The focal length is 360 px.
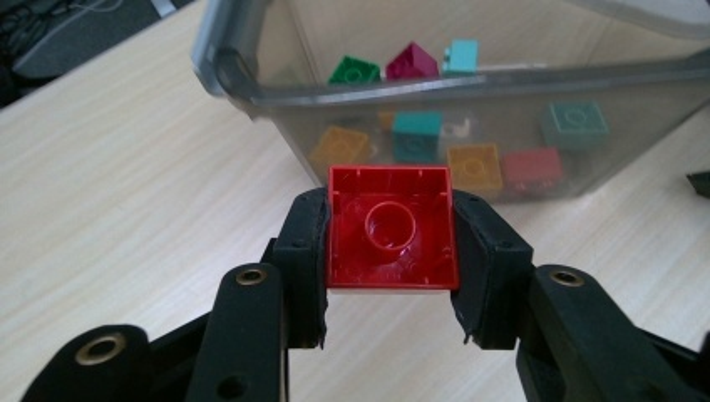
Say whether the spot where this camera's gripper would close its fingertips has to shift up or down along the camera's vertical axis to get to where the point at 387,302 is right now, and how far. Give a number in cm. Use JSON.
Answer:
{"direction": "down", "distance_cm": 5.6}

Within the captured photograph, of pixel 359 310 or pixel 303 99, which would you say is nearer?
pixel 303 99

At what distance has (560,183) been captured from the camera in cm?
22.0

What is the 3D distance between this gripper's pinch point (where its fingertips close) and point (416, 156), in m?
0.084

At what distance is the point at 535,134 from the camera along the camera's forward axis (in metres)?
0.169

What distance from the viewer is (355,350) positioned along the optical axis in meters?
0.218

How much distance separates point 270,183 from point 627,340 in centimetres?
25.4

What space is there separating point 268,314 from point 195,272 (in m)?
0.220

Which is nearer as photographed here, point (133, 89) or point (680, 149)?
point (680, 149)

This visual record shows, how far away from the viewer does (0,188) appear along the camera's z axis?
317mm

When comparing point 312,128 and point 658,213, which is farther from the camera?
point 658,213

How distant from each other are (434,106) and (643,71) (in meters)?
0.075

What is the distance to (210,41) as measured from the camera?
18.8 cm

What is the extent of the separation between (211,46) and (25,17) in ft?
6.765

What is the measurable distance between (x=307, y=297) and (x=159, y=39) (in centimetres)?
42.0

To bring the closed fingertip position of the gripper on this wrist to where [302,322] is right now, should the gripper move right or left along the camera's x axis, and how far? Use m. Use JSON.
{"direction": "left", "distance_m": 0.021}

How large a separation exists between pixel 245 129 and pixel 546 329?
292mm

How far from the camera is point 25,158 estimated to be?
0.331 meters

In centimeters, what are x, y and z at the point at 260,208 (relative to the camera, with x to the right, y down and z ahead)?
(-7.1, 0.5, 27.3)

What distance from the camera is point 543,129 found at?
0.541 feet

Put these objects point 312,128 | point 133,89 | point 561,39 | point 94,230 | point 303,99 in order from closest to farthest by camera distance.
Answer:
1. point 303,99
2. point 312,128
3. point 94,230
4. point 561,39
5. point 133,89

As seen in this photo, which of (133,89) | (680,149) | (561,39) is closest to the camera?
(680,149)

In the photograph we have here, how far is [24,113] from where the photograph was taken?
36.1 centimetres

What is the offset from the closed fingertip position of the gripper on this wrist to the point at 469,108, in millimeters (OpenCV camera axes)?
(34, -43, 25)

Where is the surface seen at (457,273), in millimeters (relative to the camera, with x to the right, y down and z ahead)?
(26, 18, 90)

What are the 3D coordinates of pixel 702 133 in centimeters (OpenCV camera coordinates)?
(24.5, -4.8, 25.5)

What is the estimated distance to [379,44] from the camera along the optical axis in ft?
1.033
